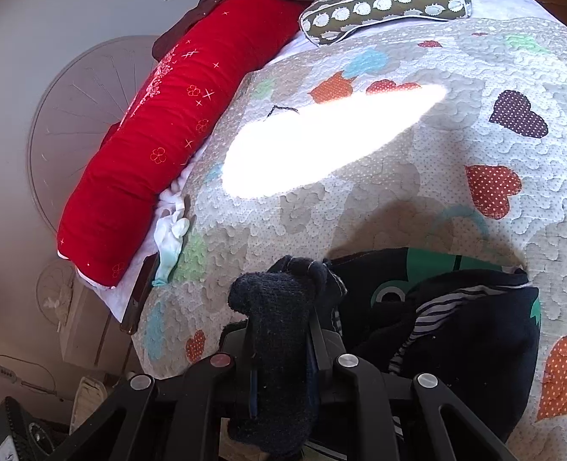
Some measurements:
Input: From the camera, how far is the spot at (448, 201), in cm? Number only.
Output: 20.3
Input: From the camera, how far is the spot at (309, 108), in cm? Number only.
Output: 40.0
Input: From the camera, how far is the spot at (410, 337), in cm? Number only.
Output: 14.5
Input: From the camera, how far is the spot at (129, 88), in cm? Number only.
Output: 118.3
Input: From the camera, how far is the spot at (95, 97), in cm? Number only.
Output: 103.6
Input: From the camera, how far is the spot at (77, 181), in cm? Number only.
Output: 108.2
